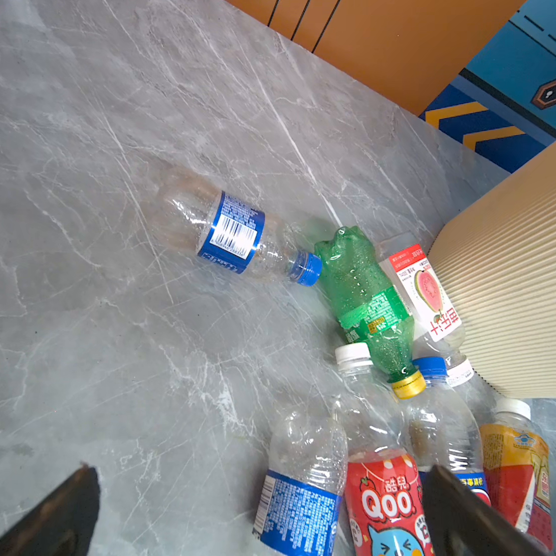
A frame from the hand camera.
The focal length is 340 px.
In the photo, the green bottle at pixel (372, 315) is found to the right of the gripper.
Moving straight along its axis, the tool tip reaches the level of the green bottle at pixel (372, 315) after 20.2 centimeters.
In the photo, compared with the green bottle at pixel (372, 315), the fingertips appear lower.
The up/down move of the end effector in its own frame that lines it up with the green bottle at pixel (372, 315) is 6.5 centimeters down.
